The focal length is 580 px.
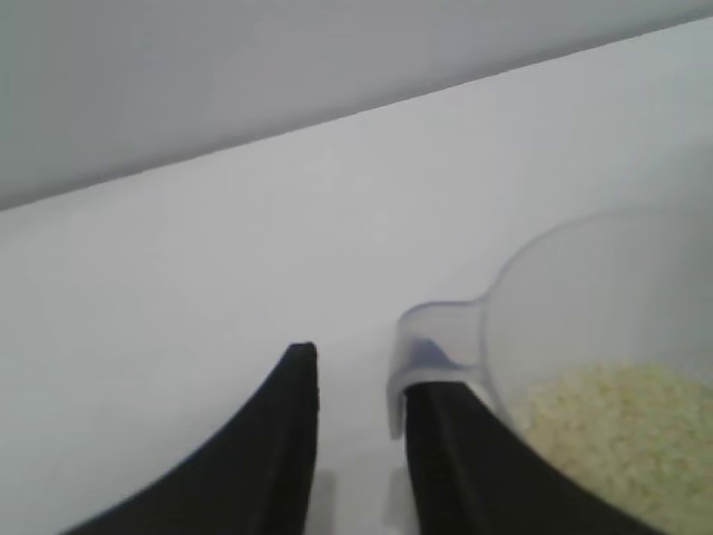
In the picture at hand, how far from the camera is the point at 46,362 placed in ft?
0.72

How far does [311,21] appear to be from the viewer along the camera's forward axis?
1.025ft

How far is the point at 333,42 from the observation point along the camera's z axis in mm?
321

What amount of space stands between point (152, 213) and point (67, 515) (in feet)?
0.50

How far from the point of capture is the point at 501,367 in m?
0.18

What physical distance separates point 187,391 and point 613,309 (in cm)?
15.0

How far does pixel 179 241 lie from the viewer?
0.873ft

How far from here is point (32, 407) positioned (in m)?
0.20

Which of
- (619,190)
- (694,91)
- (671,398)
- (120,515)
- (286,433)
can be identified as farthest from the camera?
(694,91)

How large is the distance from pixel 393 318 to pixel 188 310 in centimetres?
8.3

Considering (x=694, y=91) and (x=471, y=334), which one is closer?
(x=471, y=334)

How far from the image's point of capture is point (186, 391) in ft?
0.66

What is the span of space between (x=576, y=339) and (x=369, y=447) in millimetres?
77

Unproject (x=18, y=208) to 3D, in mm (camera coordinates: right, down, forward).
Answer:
(-184, -23, 309)

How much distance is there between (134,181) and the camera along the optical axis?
31.4 centimetres

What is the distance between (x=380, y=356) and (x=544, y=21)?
0.25m

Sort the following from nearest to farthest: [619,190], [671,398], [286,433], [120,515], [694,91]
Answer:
[120,515] → [286,433] → [671,398] → [619,190] → [694,91]

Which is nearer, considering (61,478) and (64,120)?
(61,478)

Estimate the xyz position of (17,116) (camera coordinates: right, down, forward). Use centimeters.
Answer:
(-17.6, -6.9, 29.5)

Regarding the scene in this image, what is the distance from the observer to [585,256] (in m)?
0.22

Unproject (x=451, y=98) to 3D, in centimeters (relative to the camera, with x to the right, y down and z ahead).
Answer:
(5.1, -8.9, 33.3)

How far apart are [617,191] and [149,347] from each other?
0.20 meters

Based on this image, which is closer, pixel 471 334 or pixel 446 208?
pixel 471 334
